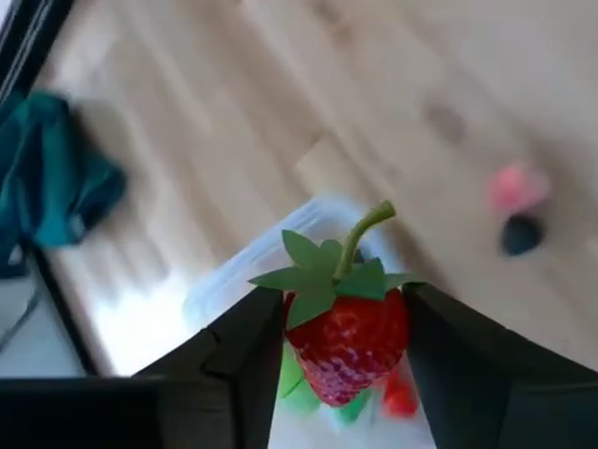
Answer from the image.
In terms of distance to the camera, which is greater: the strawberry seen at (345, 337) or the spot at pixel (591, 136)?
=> The spot at pixel (591, 136)
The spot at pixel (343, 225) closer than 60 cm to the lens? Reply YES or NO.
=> YES
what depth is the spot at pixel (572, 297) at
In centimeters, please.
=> Approximately 22.4 cm
